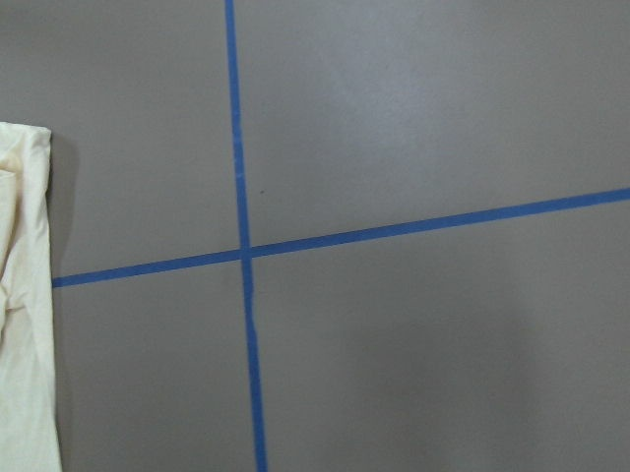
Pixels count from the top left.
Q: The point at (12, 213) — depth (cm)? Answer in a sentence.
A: The point at (12, 213) has a depth from the camera of 47.2 centimetres.
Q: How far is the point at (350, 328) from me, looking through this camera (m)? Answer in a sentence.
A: In this image, the depth of the point at (350, 328) is roughly 0.388 metres.
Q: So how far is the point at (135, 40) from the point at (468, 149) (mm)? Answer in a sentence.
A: The vector from the point at (135, 40) to the point at (468, 149) has a length of 379 millimetres.
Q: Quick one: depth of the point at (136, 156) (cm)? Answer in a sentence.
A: Looking through the camera, the point at (136, 156) is about 46.8 centimetres away.
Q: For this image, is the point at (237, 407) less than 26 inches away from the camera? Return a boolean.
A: True
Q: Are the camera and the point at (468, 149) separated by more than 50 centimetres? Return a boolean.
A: False
